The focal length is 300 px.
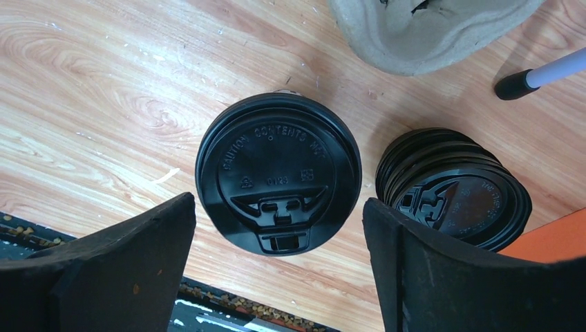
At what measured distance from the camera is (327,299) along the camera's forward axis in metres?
0.34

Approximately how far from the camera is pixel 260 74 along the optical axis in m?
0.24

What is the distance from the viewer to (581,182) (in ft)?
0.93

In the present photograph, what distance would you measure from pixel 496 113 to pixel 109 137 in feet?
1.12

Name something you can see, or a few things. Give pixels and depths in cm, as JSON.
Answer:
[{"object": "pulp cup carrier", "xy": [428, 34], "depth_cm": 16.9}, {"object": "lid", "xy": [278, 171], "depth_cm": 14.8}]

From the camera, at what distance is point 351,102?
0.25 m

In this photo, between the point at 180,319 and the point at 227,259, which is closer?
the point at 227,259

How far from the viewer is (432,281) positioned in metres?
0.07

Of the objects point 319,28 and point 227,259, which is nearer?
point 319,28

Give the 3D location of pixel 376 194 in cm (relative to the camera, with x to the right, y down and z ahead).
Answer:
(8.3, 2.9, 28.7)

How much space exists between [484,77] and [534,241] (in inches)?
7.09

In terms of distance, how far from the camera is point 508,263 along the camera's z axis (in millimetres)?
63

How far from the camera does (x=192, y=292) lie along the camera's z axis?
0.36 metres

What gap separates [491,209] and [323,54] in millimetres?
173

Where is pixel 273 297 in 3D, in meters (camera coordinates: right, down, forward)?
(-0.018, 0.153, 0.341)

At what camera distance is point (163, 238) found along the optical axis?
0.11m

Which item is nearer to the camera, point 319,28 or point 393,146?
point 319,28

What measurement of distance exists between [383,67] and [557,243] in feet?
0.88
